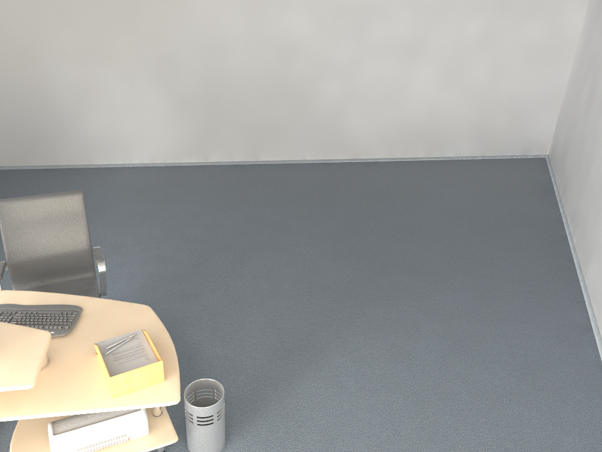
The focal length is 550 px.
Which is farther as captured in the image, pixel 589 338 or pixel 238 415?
pixel 589 338

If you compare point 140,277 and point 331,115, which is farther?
point 331,115

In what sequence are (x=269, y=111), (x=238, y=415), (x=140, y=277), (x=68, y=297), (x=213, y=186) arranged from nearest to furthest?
(x=68, y=297), (x=238, y=415), (x=140, y=277), (x=213, y=186), (x=269, y=111)

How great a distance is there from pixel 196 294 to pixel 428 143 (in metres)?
4.04

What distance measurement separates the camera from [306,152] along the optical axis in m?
6.82

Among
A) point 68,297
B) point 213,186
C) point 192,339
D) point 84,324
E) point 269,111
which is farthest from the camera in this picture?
point 269,111

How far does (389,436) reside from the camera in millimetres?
3132

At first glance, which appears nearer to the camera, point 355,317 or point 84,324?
point 84,324

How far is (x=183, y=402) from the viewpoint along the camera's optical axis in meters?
3.28

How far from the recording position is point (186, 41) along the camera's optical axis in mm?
5970

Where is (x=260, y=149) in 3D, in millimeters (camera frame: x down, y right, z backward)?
(-935, -488, -6698)

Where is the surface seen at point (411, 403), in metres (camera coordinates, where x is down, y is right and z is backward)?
(1.08, 0.67, -3.36)

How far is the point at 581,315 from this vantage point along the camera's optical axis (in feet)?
14.0

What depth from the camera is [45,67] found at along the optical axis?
5.84 metres

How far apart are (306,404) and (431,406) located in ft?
2.47

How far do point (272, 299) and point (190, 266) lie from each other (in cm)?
83

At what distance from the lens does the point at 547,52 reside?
6758 mm

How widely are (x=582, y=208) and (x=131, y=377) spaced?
14.6 ft

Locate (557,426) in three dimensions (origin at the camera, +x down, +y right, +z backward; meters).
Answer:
(1.18, 1.51, -3.26)

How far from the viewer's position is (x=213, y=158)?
6648 mm

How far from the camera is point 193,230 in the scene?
5.17 meters

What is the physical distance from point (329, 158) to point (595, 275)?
11.3 ft

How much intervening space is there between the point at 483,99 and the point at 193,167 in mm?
3692
